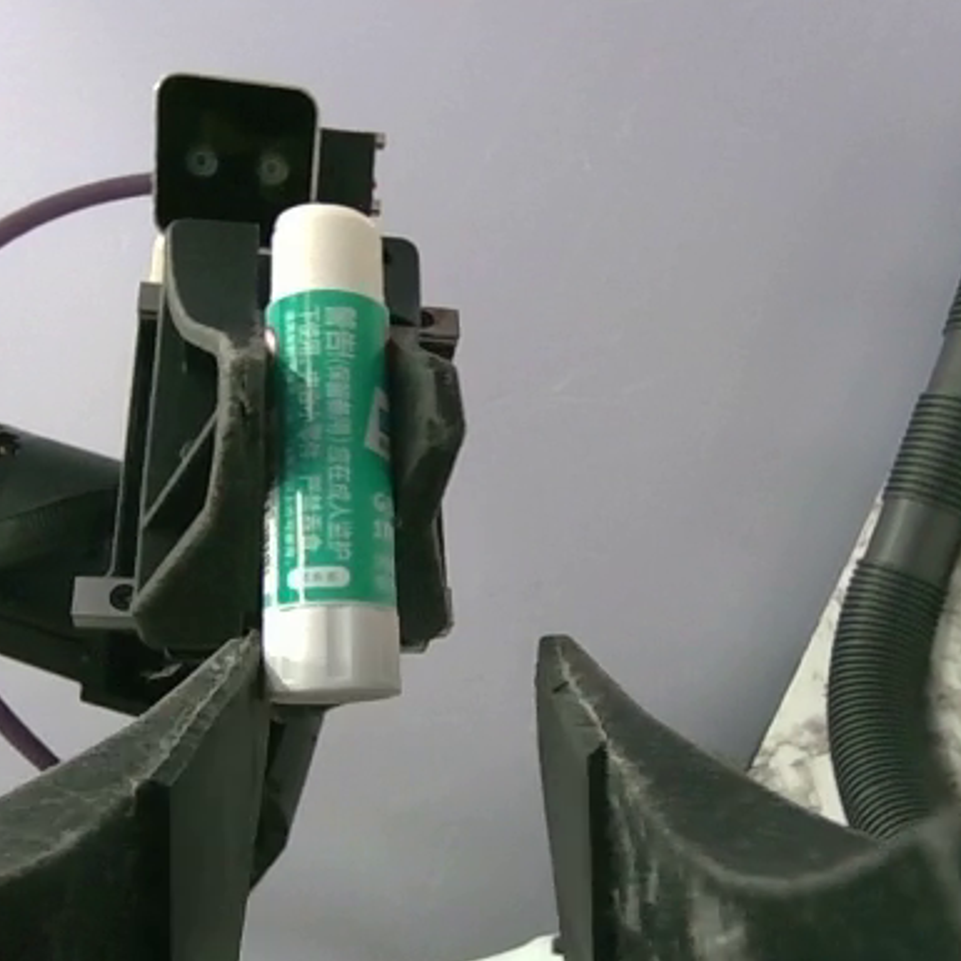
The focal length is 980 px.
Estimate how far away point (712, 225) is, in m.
0.647
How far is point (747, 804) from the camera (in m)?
0.083
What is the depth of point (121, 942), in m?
0.081
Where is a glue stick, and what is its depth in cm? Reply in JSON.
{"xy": [330, 625], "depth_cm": 13.3}
